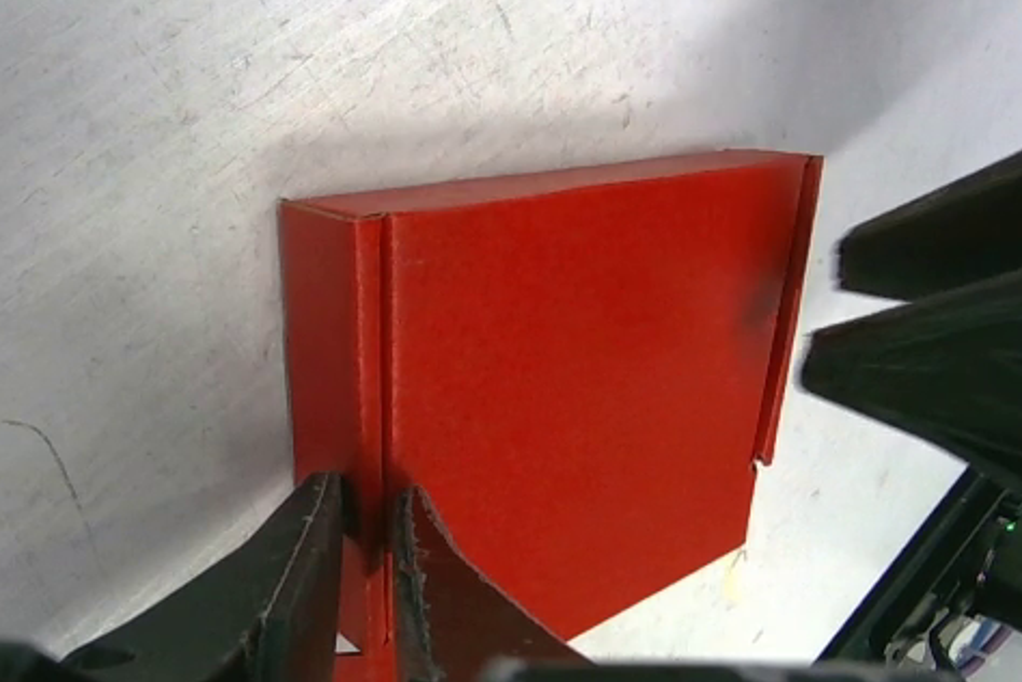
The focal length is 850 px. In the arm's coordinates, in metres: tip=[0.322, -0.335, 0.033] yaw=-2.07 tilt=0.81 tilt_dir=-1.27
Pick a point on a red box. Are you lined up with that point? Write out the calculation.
Red box: at (553, 350)
Going straight down, the gripper lands at: (363, 499)
Error right in the picture: about 0.041 m
Error up in the picture: about 0.020 m
Picture right, in the arm's axes = (cos(yaw), sin(yaw)) = (cos(-2.07), sin(-2.07)) = (-0.479, -0.878)
Picture up, in the arm's axes = (-sin(yaw), cos(yaw)) = (0.878, -0.479)
Move = error right * picture right + error up * picture up = 0.041 * (-0.479, -0.878) + 0.020 * (0.878, -0.479) = (-0.002, -0.046) m
Target = tip + move = (0.322, -0.335) + (-0.002, -0.046) = (0.320, -0.381) m
Distance to move = sqrt((-0.002)^2 + (-0.046)^2) = 0.046 m
Lined up (within 0.02 m)? 0.046 >= 0.02, so no
